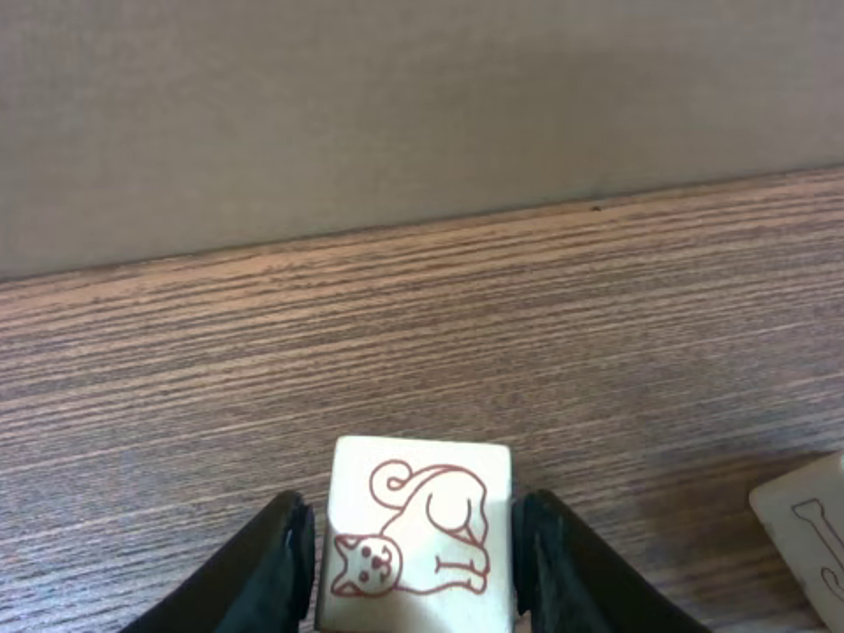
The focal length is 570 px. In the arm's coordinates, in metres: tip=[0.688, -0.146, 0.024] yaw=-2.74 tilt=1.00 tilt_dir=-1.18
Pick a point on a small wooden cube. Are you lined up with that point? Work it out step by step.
Small wooden cube: pixel (417, 574)
Spot straight below the gripper: (416, 520)
Gap right in the image ≈ 0.001 m
Gap up in the image ≈ -0.009 m
Image right, in the arm's axes = (cos(yaw), sin(yaw)) = (cos(-2.74), sin(-2.74)) = (-0.920, -0.391)
Image up, in the arm's axes = (-sin(yaw), cos(yaw)) = (0.391, -0.920)
Move = gap right × image right + gap up × image up = 0.001 × (-0.920, -0.391) + (-0.009) × (0.391, -0.920) = (-0.004, 0.008) m
Goal = tip + move = (0.688, -0.146) + (-0.004, 0.008) = (0.684, -0.138) m
Length of the move = √((-0.004)² + 0.008²) = 0.009 m
Lined up (within 0.02 m)? 0.009 < 0.02, so yes
